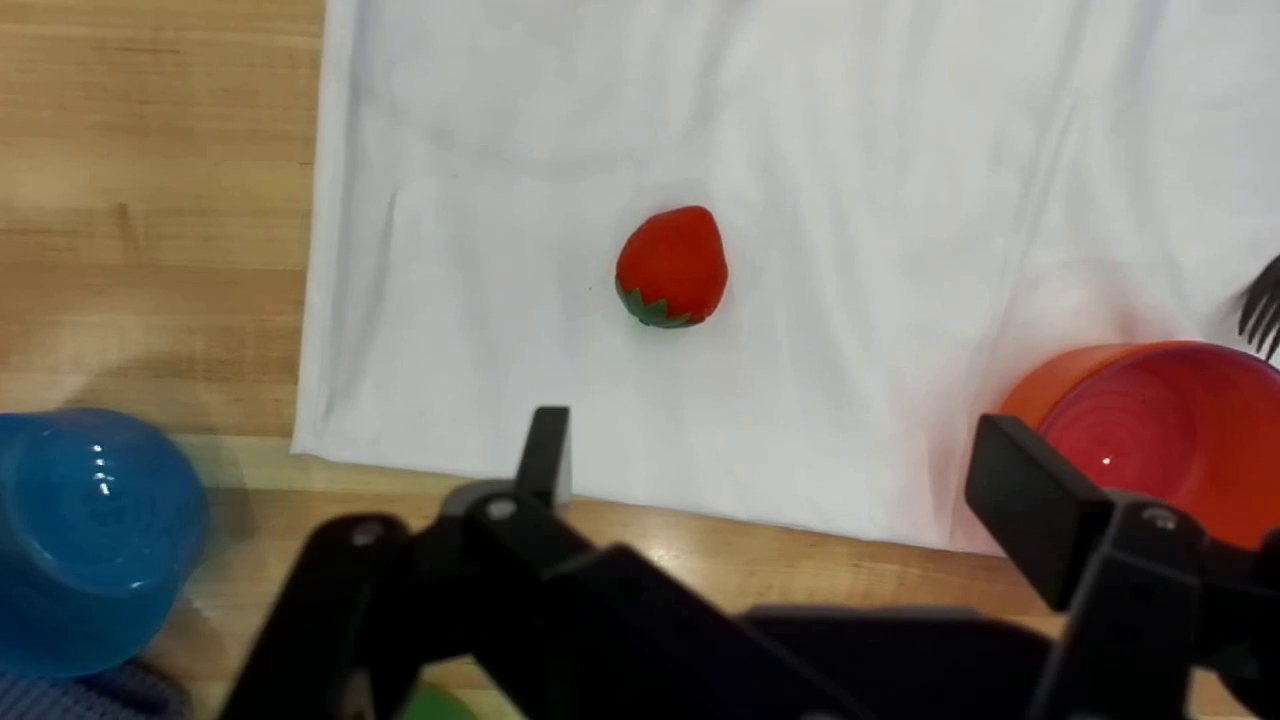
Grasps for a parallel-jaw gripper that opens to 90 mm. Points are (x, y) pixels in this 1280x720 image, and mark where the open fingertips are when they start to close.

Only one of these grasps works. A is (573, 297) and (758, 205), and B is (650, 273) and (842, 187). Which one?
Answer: A

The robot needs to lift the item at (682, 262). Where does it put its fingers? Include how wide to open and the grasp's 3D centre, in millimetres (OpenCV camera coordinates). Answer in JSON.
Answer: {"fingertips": [[592, 285], [747, 248]], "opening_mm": 68, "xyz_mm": [12, -40, 313]}

